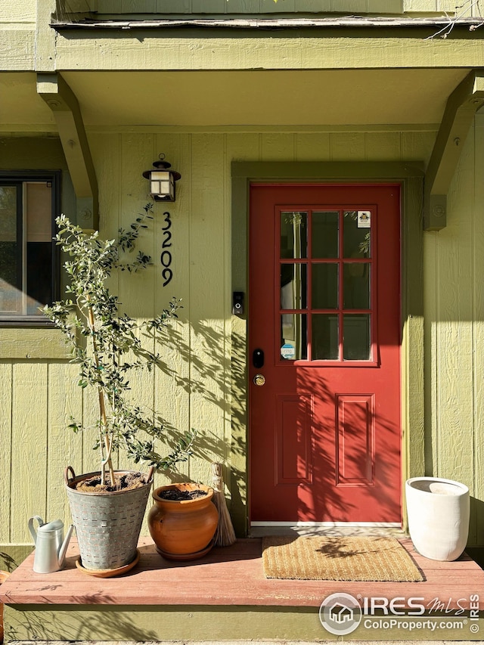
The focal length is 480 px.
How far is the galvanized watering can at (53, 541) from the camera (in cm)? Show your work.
Edges: (38, 515), (38, 573)
Real span ≈ 28.5 cm
Apparent span = 573 - 515 = 58 px
Distance = focal length × real span / apparent span = 480 × 28.5 / 58 = 235.9 cm
